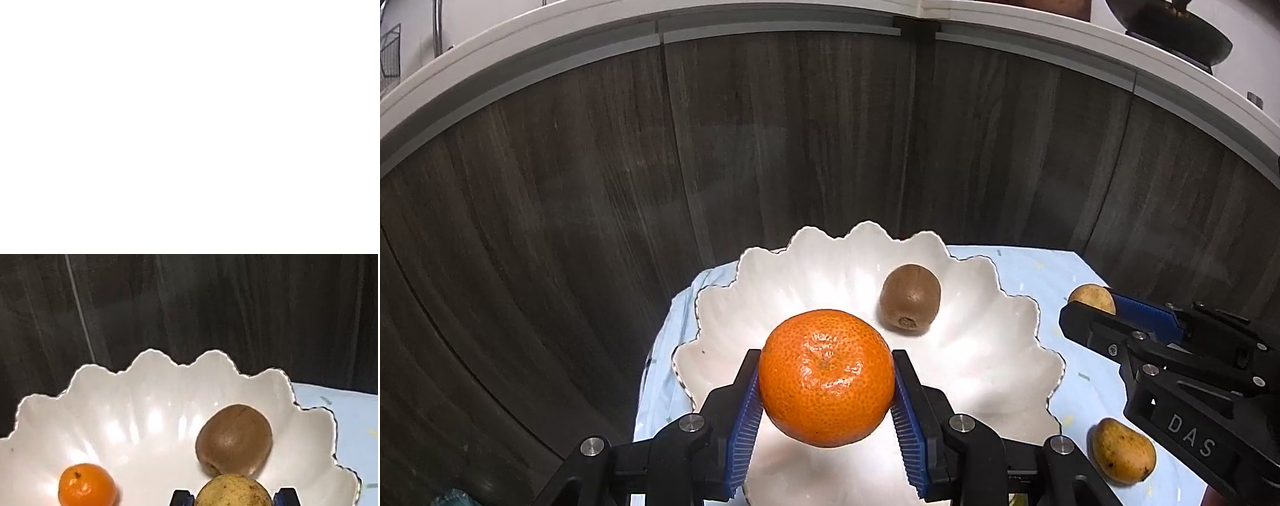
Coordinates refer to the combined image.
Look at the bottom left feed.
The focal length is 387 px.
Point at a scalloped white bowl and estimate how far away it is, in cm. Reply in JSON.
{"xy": [126, 406], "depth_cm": 34.7}
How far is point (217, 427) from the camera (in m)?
0.29
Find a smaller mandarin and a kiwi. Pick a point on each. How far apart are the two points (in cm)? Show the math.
Smaller mandarin: pixel (87, 492), depth: about 26.7 cm
Kiwi: pixel (234, 440), depth: about 28.6 cm
Difference across the image: about 11.6 cm
Depth difference = 28.6 - 26.7 = 1.9 cm
Distance = sqrt(difference across the image^2 + depth difference^2) = sqrt(11.6^2 + 1.9^2) = 11.8 cm
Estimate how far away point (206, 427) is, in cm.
29.9
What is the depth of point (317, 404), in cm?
38.6
